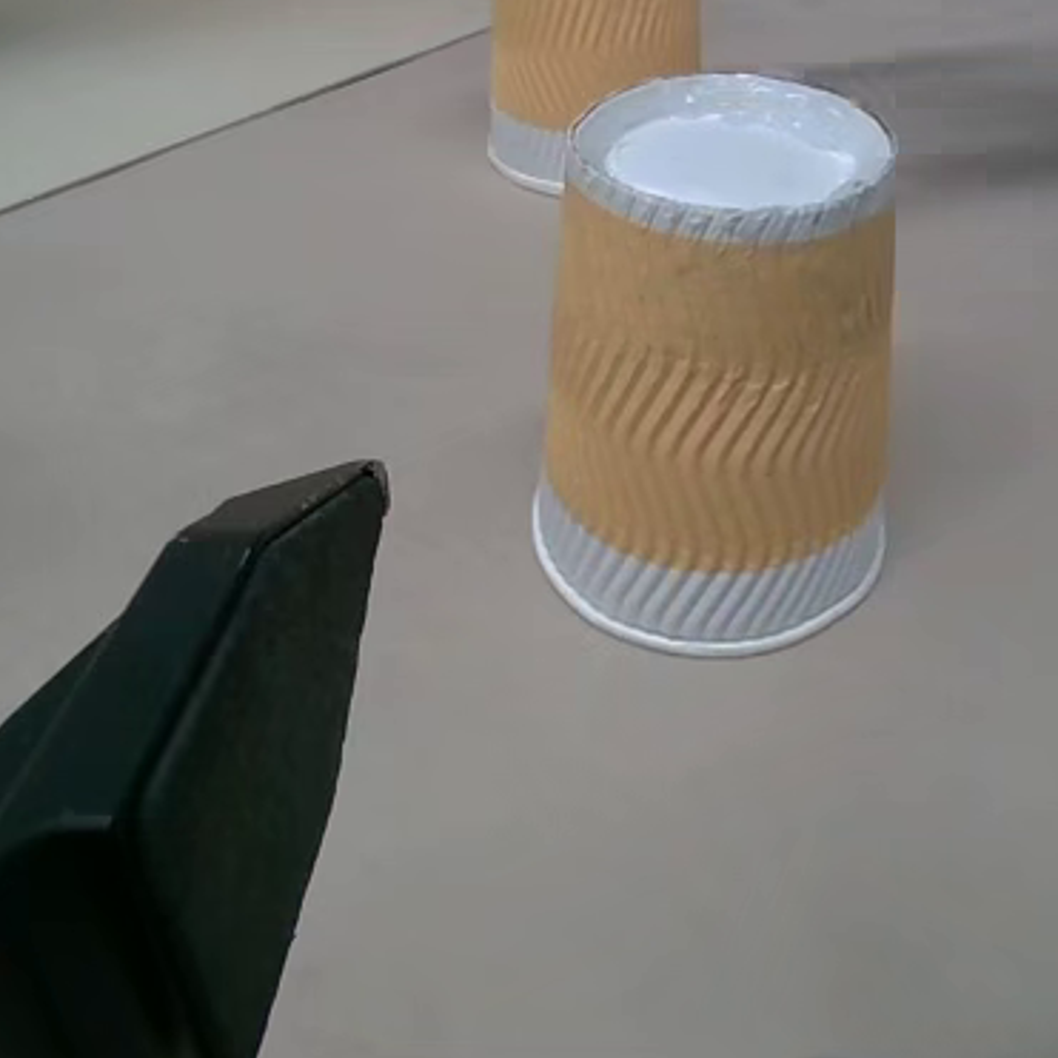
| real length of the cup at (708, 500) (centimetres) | 10.4 |
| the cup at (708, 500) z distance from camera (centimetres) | 19.4 |
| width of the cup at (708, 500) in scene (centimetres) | 6.0 |
